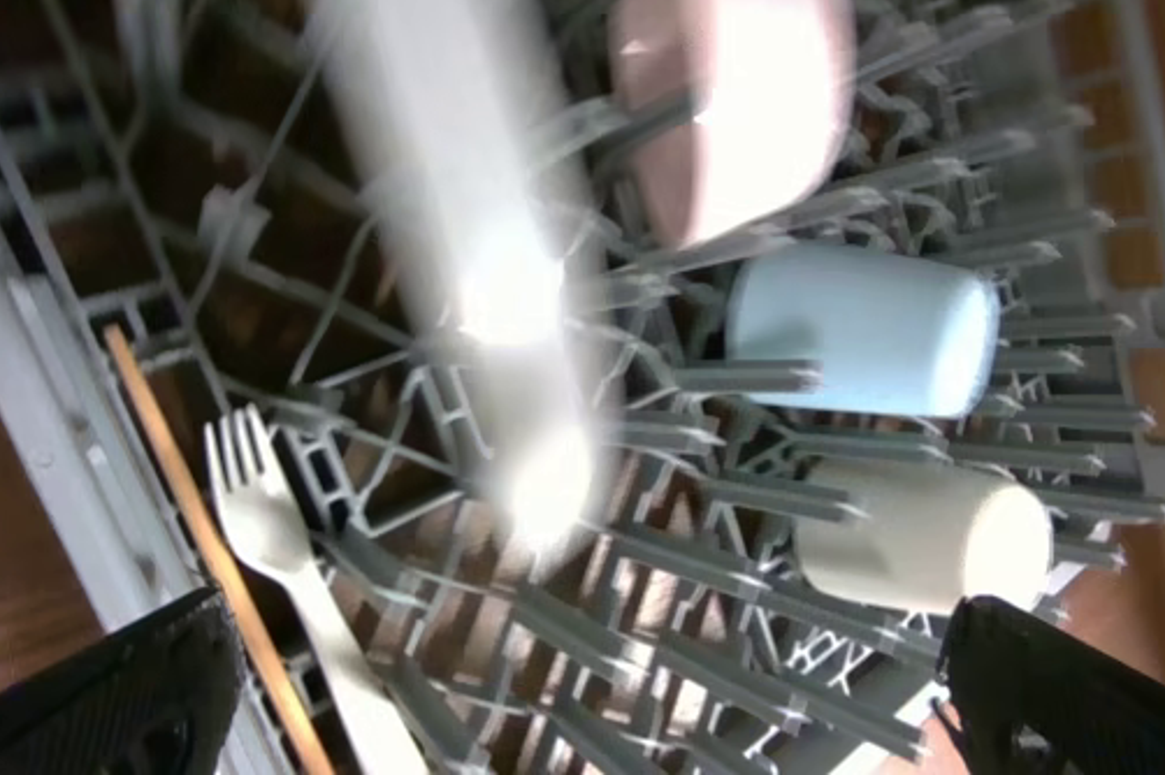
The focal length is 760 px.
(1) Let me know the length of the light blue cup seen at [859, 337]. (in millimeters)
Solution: Around 104 millimeters
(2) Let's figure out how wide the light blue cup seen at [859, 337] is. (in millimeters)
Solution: Around 65 millimeters
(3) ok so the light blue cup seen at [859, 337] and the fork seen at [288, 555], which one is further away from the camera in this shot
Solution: The light blue cup
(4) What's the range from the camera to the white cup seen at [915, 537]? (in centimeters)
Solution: Around 30.6 centimeters
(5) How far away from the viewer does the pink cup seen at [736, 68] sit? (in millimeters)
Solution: Around 212 millimeters
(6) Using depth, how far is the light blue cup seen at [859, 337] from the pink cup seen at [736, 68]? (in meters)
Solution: Around 0.120 meters
